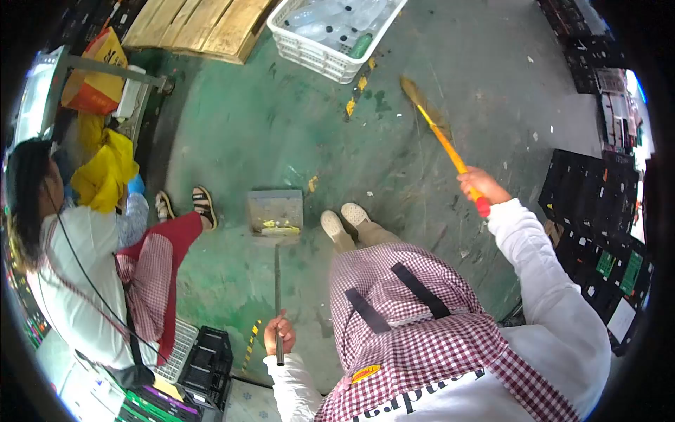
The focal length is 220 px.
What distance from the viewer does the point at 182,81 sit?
2.613 feet

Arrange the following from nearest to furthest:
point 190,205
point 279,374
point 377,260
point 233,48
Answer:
point 279,374, point 377,260, point 233,48, point 190,205

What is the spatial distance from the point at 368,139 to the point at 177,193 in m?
0.992

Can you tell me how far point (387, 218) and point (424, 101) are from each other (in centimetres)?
64.1

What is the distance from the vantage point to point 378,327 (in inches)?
14.55

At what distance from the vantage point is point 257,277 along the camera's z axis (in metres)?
1.107

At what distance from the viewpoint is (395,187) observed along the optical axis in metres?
1.062

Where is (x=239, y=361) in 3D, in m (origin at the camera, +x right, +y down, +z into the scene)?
(-0.681, 1.173, 1.244)

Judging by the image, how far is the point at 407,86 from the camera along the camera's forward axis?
86.5 cm

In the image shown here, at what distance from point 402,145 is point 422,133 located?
14.6cm

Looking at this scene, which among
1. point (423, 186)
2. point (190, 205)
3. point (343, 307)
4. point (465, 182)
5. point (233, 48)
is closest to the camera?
point (465, 182)

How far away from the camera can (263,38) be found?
77.6 centimetres

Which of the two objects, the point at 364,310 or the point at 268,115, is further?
the point at 268,115

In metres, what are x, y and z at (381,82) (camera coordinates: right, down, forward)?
(0.253, -0.600, 0.891)

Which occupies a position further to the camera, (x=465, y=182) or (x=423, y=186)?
(x=423, y=186)

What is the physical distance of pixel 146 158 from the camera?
0.867 meters

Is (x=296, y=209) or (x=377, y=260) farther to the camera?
(x=296, y=209)

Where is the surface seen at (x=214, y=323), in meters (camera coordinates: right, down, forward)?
(-0.768, 0.779, 1.158)

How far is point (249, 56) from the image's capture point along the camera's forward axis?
799 mm

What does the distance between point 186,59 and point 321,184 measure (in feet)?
3.396

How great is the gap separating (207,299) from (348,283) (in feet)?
3.479

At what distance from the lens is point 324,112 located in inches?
36.90

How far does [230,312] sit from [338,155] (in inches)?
44.69
